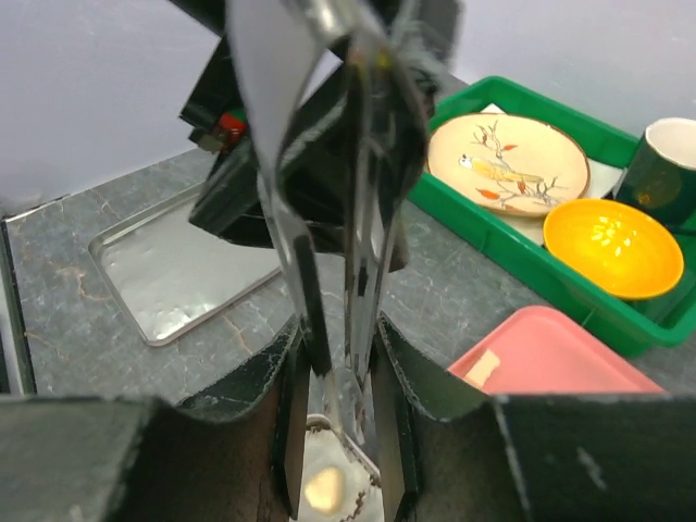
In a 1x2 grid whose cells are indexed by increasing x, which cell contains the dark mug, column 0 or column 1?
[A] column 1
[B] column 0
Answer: [A] column 1
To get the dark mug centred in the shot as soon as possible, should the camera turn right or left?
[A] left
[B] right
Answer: [B] right
